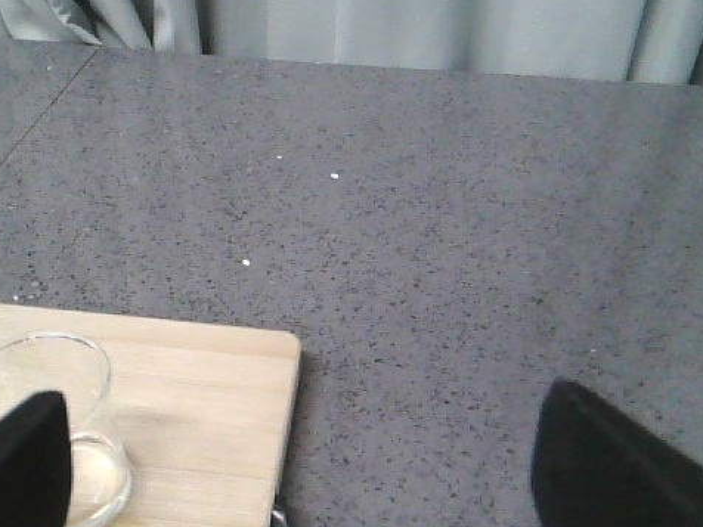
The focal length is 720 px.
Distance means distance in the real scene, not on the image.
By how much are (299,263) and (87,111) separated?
22.9 centimetres

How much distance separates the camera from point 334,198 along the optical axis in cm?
44.8

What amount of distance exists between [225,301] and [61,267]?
94mm

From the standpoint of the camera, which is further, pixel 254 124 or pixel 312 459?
pixel 254 124

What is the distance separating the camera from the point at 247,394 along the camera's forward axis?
0.304 metres

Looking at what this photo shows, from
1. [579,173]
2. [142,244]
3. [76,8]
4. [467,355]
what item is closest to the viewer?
[467,355]

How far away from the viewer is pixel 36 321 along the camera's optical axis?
0.330 m

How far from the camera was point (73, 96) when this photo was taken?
531mm

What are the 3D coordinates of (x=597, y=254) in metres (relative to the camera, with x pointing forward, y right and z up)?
(0.418, 0.138, 0.005)

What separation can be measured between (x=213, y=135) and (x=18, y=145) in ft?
0.427

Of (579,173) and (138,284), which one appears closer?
(138,284)

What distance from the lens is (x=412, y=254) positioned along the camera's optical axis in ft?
1.345

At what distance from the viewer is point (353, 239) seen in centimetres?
41.7

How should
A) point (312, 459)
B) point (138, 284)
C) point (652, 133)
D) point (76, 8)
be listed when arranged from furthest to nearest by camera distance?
point (76, 8)
point (652, 133)
point (138, 284)
point (312, 459)

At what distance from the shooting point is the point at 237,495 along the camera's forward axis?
26.9 centimetres

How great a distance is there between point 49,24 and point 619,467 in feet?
2.020

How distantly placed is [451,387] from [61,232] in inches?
9.31

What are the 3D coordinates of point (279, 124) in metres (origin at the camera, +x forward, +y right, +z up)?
(0.513, -0.051, 0.099)

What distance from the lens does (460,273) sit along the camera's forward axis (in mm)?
399

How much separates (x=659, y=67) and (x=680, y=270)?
0.239 meters

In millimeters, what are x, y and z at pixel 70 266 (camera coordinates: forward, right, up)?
(387, -153, -2)

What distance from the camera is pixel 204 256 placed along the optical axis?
0.399 metres

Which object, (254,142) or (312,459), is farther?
(254,142)
